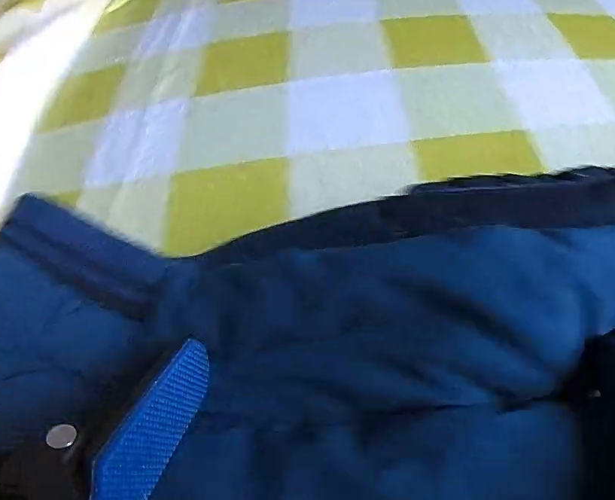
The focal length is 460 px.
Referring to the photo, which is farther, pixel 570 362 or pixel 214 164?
pixel 214 164

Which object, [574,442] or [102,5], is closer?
[574,442]

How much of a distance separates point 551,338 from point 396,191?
10.0 centimetres

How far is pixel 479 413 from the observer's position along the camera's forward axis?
99 millimetres

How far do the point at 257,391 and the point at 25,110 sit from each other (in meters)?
0.247

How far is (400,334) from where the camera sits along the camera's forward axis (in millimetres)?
108

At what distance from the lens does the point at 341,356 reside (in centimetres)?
11.0

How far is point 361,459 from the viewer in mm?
97

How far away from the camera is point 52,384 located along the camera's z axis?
0.119 meters

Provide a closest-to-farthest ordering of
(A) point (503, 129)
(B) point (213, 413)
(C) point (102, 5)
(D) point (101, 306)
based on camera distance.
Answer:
(B) point (213, 413)
(D) point (101, 306)
(A) point (503, 129)
(C) point (102, 5)

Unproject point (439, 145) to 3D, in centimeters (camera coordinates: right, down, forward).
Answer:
(5.8, -4.6, 19.6)

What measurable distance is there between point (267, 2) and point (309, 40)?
65 mm

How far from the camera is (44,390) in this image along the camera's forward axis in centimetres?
11.7

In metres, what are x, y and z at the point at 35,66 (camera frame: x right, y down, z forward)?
(-0.192, -0.115, 0.260)

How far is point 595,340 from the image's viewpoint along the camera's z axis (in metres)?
0.099

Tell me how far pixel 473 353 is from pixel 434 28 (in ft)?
0.713

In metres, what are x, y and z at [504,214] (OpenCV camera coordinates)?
(0.058, -0.010, 0.129)

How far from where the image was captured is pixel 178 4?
12.30 inches

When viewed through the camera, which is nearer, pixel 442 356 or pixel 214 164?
pixel 442 356

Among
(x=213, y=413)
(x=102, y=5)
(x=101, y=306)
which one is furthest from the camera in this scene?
(x=102, y=5)

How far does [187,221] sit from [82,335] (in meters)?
0.076

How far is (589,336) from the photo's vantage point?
101 millimetres

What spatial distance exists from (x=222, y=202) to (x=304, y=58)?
4.15 inches
